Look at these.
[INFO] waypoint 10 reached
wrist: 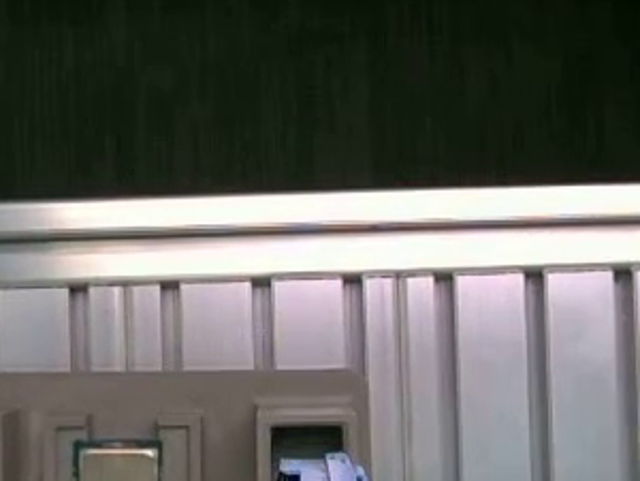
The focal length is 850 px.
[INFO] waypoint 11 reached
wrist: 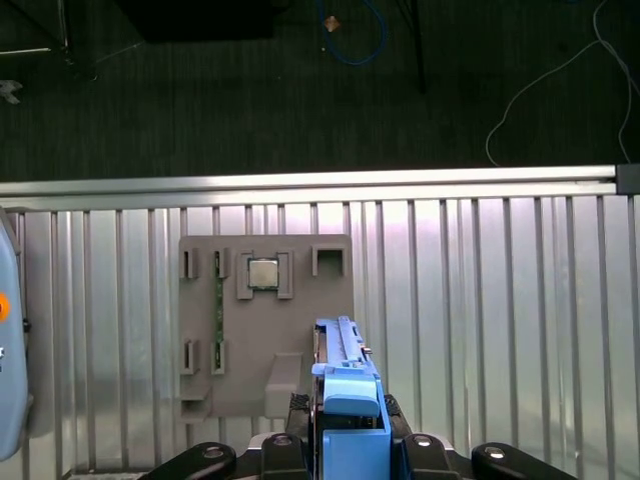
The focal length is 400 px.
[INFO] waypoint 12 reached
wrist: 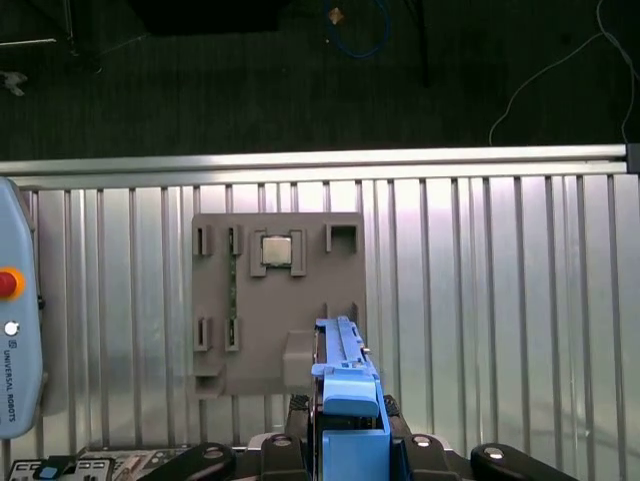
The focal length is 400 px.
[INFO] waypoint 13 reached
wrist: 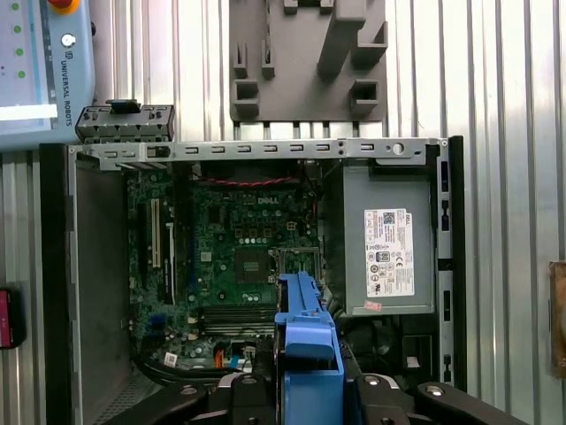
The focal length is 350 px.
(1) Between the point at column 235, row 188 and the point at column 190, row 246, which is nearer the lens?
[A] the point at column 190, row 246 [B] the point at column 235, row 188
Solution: B
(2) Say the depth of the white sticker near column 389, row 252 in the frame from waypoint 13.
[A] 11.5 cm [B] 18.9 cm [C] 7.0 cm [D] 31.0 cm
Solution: D
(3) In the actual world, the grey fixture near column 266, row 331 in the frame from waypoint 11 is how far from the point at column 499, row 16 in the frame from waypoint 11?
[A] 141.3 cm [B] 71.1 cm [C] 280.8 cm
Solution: A
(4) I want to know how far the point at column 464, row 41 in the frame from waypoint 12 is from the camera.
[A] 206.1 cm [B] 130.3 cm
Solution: B
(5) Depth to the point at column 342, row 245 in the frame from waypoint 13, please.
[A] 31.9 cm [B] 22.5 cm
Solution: A
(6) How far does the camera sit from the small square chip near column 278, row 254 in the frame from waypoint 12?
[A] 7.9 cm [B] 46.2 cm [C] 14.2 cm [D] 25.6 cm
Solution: B
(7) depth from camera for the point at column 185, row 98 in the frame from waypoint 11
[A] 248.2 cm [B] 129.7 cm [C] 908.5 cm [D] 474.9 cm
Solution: B
